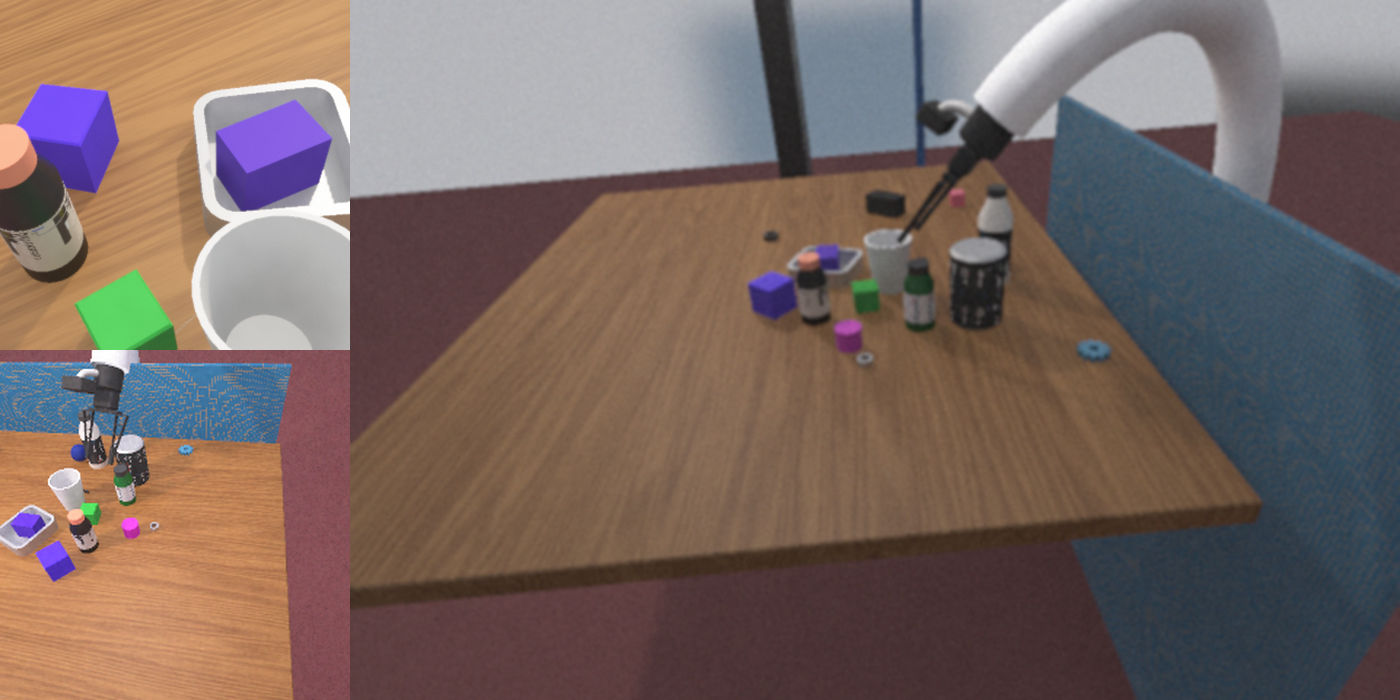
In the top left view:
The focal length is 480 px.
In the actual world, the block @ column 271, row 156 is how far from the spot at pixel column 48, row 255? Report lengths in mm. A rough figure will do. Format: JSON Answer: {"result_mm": 137}
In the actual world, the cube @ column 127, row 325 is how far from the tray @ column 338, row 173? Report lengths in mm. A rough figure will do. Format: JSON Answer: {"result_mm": 172}
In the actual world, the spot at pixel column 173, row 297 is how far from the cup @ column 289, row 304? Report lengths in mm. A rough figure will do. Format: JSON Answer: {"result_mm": 65}
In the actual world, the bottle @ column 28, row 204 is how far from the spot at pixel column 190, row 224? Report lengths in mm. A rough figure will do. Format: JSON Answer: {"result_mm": 112}
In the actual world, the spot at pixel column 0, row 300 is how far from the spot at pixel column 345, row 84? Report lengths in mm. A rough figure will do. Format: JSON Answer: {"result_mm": 286}
